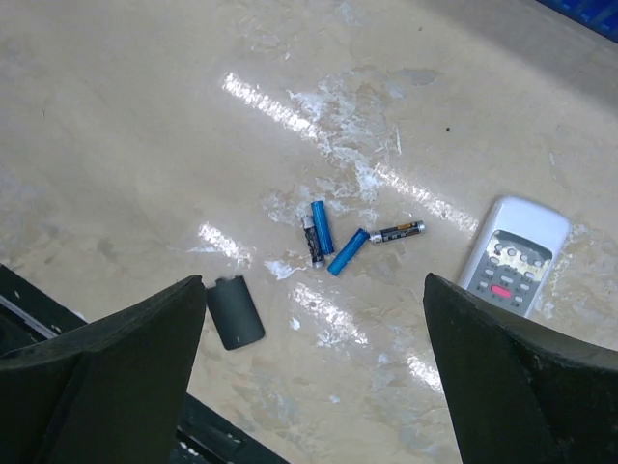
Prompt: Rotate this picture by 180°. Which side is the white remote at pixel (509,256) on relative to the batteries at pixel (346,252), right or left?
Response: left

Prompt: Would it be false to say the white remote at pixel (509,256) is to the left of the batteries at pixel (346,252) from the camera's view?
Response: yes

